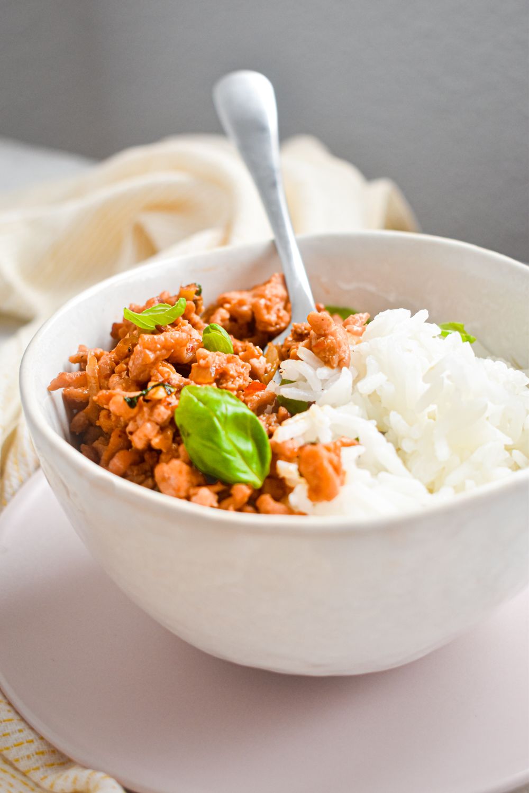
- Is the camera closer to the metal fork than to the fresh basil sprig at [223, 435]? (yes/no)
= no
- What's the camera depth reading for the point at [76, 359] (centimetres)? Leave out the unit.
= 36.1
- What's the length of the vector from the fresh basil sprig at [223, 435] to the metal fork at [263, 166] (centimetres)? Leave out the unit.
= 15.5
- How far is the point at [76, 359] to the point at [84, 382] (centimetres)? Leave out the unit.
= 1.2
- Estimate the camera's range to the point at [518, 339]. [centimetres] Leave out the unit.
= 38.0
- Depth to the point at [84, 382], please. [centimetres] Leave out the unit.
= 35.2
